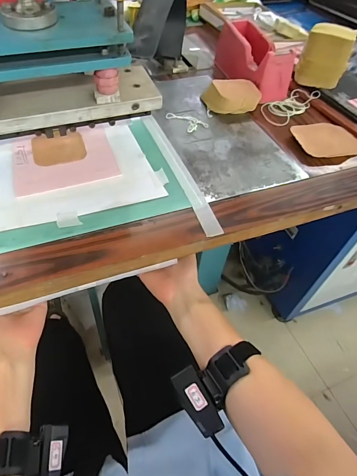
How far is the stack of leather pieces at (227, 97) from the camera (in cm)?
62.9
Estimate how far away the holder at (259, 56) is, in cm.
68.2
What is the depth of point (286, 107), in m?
0.63
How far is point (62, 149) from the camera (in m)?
0.53
